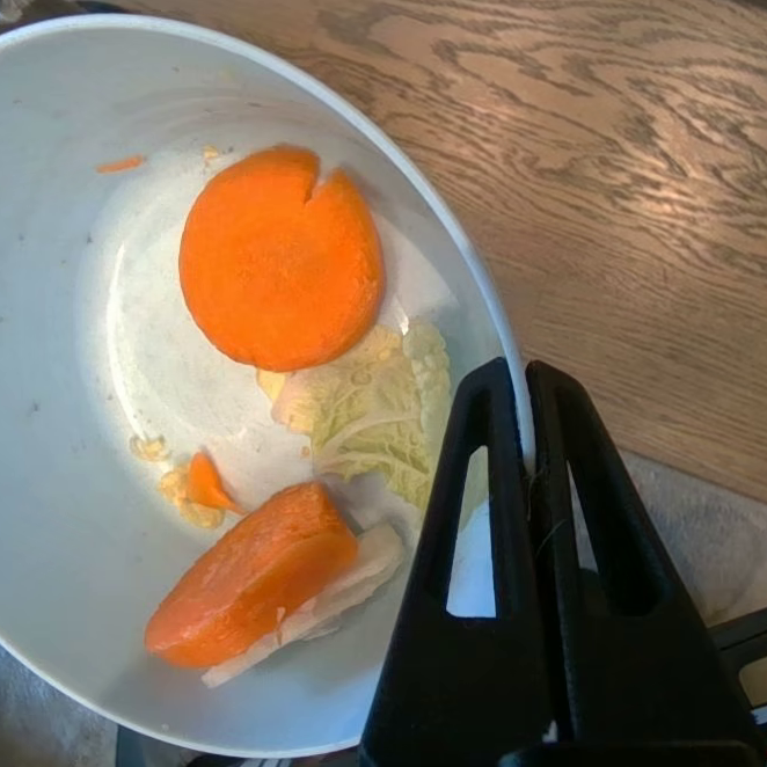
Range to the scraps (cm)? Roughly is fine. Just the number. 14
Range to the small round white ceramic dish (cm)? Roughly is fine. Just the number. 15
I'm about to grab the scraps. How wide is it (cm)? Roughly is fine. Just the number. 4
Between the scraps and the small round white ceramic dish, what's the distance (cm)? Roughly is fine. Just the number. 6
